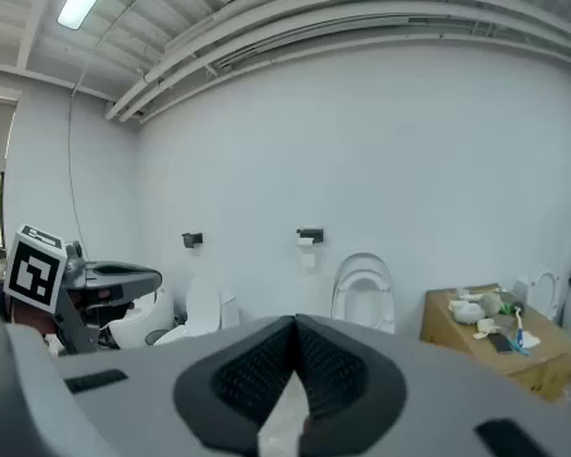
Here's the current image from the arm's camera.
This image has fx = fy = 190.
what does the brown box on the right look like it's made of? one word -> Cardboard
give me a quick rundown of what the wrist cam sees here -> It's a room with plain pale walls, exposed pipes and beams overhead, and several toilets along the wall. A box on the right has assorted small items on top, and on the left there's a device with a black and white marker cube. The dark gripper fingers are in the foreground.
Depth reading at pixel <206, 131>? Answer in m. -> Looks like 1.55m.
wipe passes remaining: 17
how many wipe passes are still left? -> There are 17 wipe passes left.
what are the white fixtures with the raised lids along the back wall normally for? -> They're toilets, used for disposing of human waste.
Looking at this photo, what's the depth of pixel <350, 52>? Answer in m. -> 1.07m from the camera.
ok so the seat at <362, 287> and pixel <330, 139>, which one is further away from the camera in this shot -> pixel <330, 139>
